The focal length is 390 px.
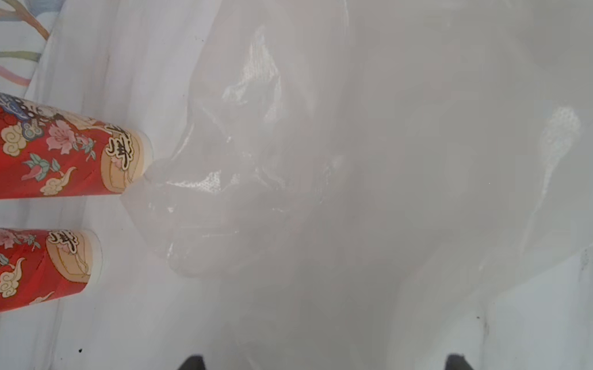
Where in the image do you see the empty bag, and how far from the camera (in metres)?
(407, 153), 0.245 metres

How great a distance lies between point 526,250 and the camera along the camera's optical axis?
20.5cm

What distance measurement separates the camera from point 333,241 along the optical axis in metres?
0.27

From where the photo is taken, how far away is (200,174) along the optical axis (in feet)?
1.14

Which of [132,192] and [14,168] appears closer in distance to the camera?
[14,168]

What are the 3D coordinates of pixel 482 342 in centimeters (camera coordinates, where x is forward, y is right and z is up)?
(21.6, 10.6, -8.3)

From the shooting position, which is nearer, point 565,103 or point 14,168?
point 565,103

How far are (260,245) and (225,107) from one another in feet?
0.38

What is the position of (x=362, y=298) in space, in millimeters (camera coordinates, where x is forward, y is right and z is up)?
(258, 44, -69)

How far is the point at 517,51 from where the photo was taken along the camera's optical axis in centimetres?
21.1

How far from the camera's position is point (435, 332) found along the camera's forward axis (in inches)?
9.09

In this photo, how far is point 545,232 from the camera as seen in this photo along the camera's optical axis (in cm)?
20.0

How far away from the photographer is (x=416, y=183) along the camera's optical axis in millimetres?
241

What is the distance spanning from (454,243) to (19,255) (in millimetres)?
361

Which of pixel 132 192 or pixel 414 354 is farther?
pixel 132 192

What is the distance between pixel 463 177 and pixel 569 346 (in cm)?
9.6

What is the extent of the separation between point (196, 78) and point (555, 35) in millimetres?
283

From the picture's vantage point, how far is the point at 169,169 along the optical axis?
370 mm
